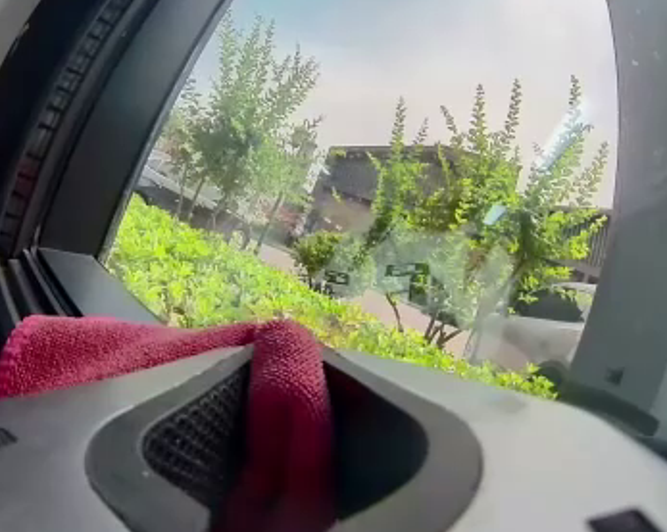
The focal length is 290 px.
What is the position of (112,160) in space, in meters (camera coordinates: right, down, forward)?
(-0.173, -0.078, 0.177)

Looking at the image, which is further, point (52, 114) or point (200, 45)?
point (200, 45)

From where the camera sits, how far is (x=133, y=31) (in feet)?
0.454

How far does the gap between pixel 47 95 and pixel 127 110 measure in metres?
0.064

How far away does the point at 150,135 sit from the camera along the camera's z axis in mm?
200

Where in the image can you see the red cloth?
(291,452)

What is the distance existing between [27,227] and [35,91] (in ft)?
0.331

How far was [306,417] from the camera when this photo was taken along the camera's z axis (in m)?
0.085

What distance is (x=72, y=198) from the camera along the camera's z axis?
0.160 meters

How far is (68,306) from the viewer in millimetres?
134

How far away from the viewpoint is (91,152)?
15.9 cm

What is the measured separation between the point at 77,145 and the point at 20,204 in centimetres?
6.0

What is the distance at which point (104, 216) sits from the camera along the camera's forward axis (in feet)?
0.631

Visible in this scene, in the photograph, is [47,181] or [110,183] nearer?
[47,181]

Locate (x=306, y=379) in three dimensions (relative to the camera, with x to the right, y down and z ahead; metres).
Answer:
(-0.008, 0.035, 0.089)

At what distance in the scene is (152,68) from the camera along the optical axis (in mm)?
169

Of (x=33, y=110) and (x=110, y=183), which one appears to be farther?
(x=110, y=183)

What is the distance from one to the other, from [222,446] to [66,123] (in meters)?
0.215
